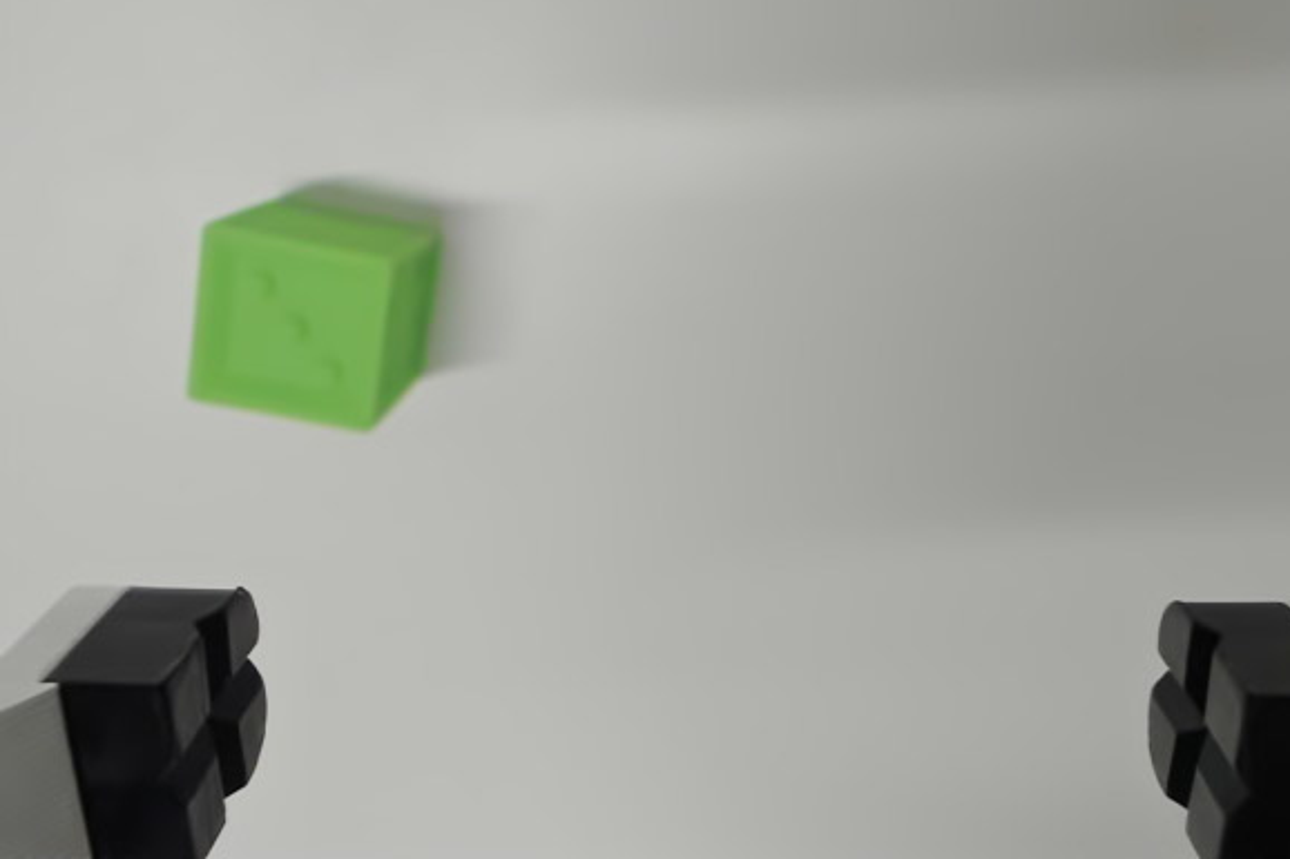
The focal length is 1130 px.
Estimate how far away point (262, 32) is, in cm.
36.5
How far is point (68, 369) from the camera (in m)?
0.392
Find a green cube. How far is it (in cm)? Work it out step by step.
Pixel: (315, 291)
Opposite edges: (198, 288), (426, 331)
Size in the image = sqrt((426 - 198)^2 + (331 - 288)^2) = 232 px
True size: about 7.1 cm
Depth = focal length * true size / size in the image = 1130 * 7.1 / 232 = 34.6 cm
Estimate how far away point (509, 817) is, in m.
0.431
